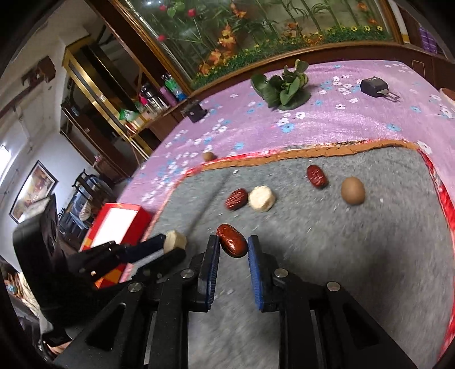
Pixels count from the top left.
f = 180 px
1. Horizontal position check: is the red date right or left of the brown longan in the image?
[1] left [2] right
1
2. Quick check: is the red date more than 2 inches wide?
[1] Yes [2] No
2
